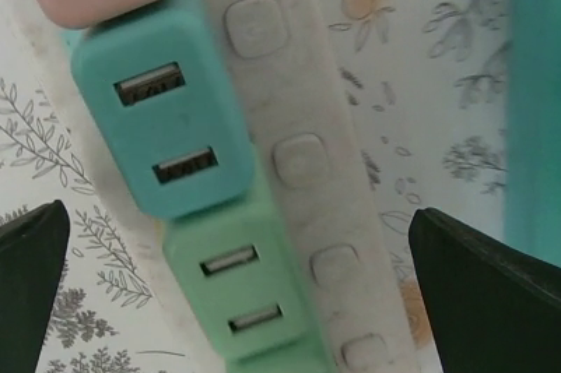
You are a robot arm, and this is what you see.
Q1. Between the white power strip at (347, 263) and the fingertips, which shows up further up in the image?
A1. the fingertips

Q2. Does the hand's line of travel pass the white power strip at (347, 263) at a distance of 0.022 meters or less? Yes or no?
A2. no

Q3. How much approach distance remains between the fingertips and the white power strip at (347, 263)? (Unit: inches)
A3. 0.2 inches

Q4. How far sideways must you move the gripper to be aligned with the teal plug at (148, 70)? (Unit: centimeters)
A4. left 1.5 centimeters

